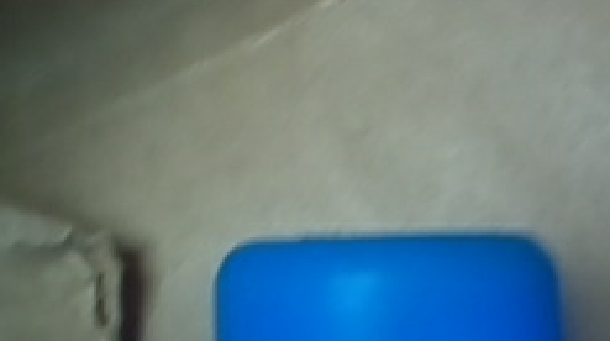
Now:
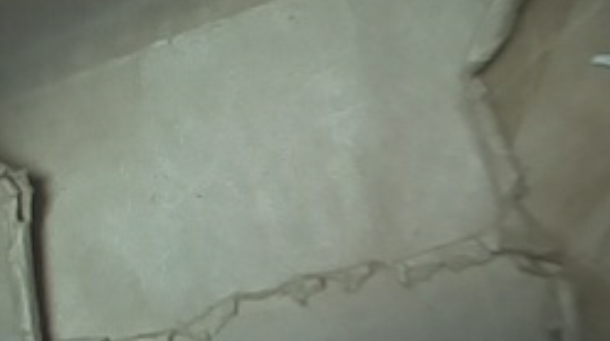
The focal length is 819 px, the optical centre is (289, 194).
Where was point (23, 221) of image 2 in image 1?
[107, 324]
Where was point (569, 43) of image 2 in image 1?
out of view
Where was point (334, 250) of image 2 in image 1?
out of view
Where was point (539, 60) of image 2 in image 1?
out of view
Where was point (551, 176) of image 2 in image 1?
out of view
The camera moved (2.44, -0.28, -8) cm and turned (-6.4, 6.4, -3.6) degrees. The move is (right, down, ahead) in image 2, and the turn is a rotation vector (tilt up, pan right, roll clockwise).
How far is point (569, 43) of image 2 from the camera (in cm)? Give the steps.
Match in image 1: out of view, so can't triangulate
Estimated depth ≈ 16.8 cm
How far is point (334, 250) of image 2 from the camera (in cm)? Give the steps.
Match in image 1: out of view, so can't triangulate
Estimated depth ≈ 17.8 cm
